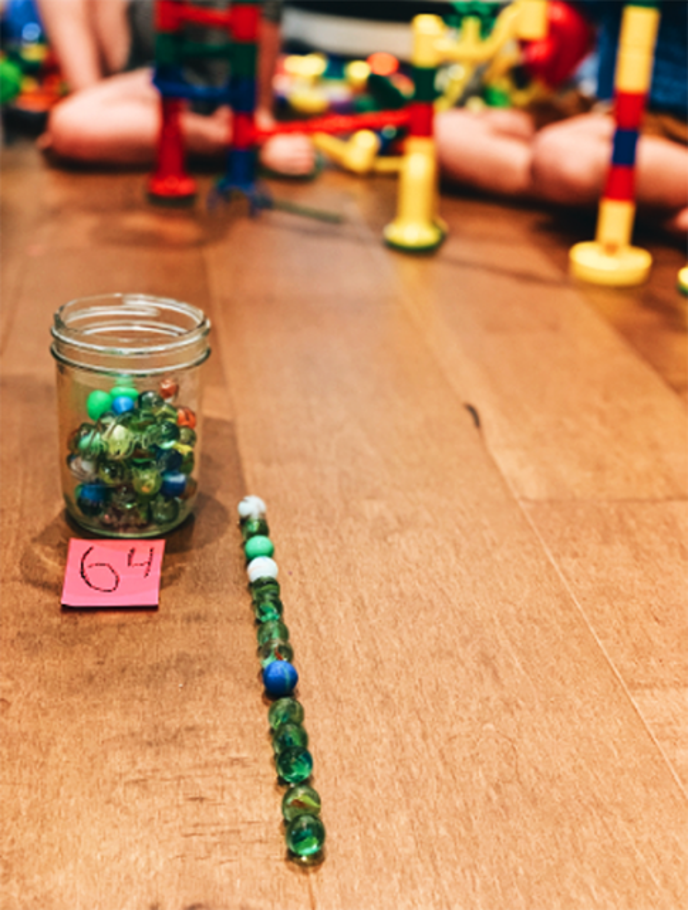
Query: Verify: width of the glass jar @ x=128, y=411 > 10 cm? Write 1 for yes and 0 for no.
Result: 0
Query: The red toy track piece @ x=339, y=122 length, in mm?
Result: around 126 mm
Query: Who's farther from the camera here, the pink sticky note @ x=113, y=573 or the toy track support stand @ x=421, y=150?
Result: the toy track support stand
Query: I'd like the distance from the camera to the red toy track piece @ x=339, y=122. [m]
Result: around 1.329 m
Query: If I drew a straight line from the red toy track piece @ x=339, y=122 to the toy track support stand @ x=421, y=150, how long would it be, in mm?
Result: around 108 mm
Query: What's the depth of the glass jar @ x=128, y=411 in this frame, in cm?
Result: around 83.2 cm
